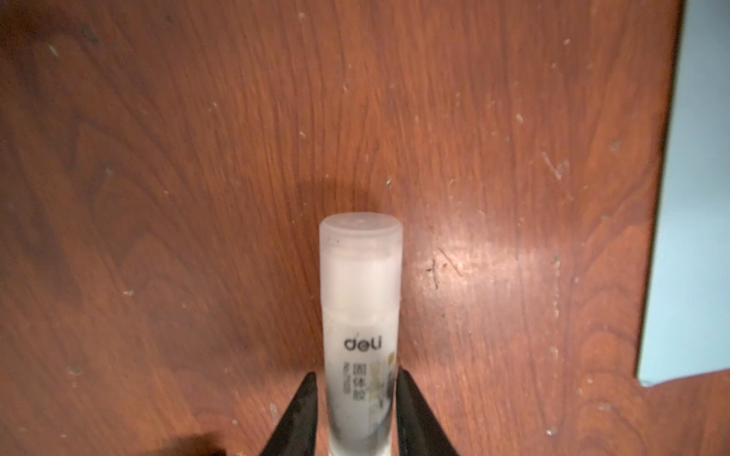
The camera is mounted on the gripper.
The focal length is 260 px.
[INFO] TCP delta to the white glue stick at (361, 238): 0.2 centimeters right, then 5.5 centimeters up, then 0.3 centimeters forward
